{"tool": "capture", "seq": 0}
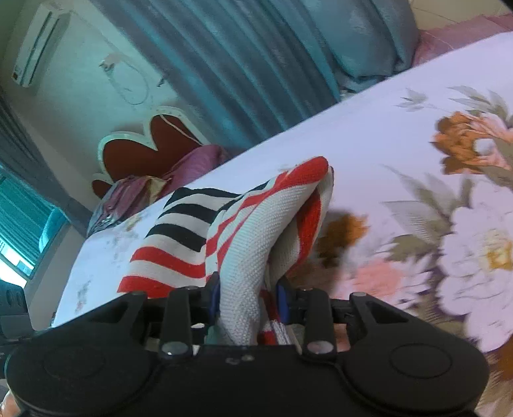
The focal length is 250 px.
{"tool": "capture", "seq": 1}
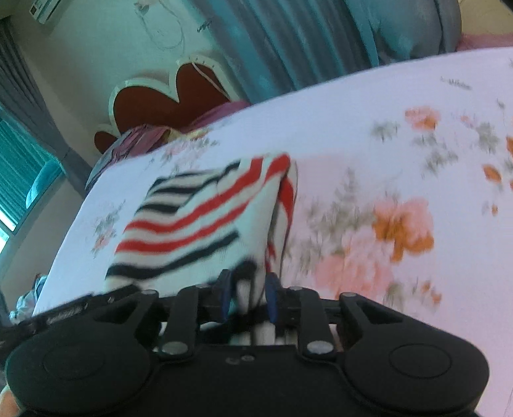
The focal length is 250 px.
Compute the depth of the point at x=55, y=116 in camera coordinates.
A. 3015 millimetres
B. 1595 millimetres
B. 1595 millimetres
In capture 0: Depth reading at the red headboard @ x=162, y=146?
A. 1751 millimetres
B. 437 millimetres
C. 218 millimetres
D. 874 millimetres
A. 1751 millimetres
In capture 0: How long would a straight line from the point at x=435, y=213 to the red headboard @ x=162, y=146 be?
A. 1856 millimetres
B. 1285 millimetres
A. 1856 millimetres
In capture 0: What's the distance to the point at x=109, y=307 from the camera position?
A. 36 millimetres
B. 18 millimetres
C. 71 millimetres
C. 71 millimetres
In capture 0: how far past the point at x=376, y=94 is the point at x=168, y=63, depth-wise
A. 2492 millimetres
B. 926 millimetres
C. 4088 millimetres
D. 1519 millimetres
B. 926 millimetres
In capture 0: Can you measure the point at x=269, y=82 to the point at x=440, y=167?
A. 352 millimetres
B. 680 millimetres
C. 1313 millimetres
C. 1313 millimetres
